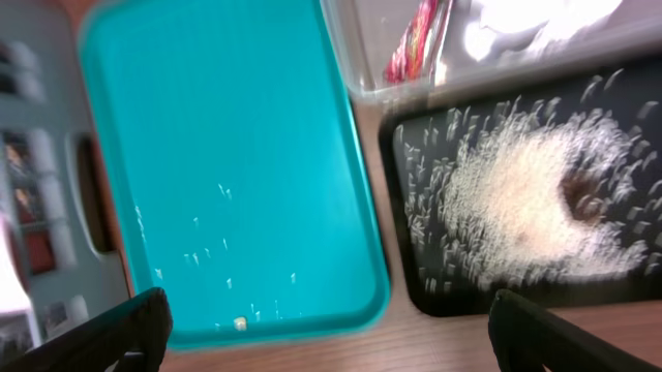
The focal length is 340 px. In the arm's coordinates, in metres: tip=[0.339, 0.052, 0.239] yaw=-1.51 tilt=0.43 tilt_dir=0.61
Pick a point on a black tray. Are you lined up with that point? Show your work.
Black tray: at (635, 86)
Going straight down, the gripper lands at: (386, 204)
Error right in the picture ≈ 0.197 m
Error up in the picture ≈ 0.102 m
Picture right, in the arm's axes = (cos(yaw), sin(yaw)) = (cos(-1.51), sin(-1.51)) = (0.061, -0.998)
Picture up, in the arm's axes = (-sin(yaw), cos(yaw)) = (0.998, 0.061)
Move = error right × picture right + error up × picture up = 0.197 × (0.061, -0.998) + 0.102 × (0.998, 0.061) = (0.114, -0.190) m
Goal = tip + move = (0.339, 0.052) + (0.114, -0.190) = (0.453, -0.138) m
Distance to move = √(0.114² + (-0.190)²) = 0.222 m
Lined up (within 0.02 m)? 0.222 ≥ 0.02, so no
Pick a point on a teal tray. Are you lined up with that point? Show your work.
Teal tray: at (231, 148)
Going straight down, the gripper lands at: (386, 204)
Error right in the picture ≈ -0.168 m
Error up in the picture ≈ 0.055 m
Picture right, in the arm's axes = (cos(yaw), sin(yaw)) = (cos(-1.51), sin(-1.51)) = (0.061, -0.998)
Picture up, in the arm's axes = (-sin(yaw), cos(yaw)) = (0.998, 0.061)
Move = error right × picture right + error up × picture up = -0.168 × (0.061, -0.998) + 0.055 × (0.998, 0.061) = (0.045, 0.171) m
Goal = tip + move = (0.339, 0.052) + (0.045, 0.171) = (0.384, 0.223) m
Distance to move = √(0.045² + 0.171²) = 0.177 m
Lined up (within 0.02 m)? 0.177 ≥ 0.02, so no
